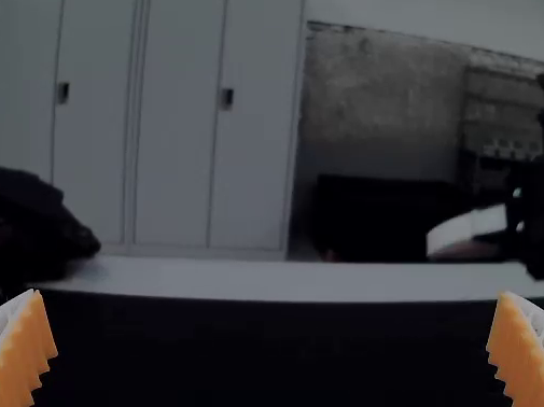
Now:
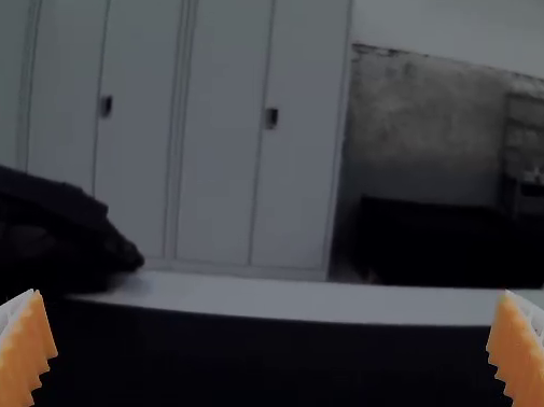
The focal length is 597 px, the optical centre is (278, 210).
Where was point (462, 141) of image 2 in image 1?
[420, 116]
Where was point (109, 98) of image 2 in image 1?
[66, 84]
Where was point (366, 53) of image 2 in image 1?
[321, 30]
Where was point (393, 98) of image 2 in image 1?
[349, 75]
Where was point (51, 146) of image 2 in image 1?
[10, 135]
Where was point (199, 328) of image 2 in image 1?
[158, 312]
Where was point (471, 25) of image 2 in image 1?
[427, 1]
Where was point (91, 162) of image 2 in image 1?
[49, 148]
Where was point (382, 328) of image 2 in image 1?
[342, 306]
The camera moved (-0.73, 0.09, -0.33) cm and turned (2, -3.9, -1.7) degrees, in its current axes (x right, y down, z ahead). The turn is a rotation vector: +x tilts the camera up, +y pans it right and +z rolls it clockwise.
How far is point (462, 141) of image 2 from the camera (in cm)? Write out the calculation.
Match in image 1: (420, 116)
Lens distortion: too large to triangulate
Depth ≈ 418.1 cm
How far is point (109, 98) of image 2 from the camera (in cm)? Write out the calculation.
Match in image 1: (66, 84)
Lens distortion: too large to triangulate
Depth ≈ 340.6 cm
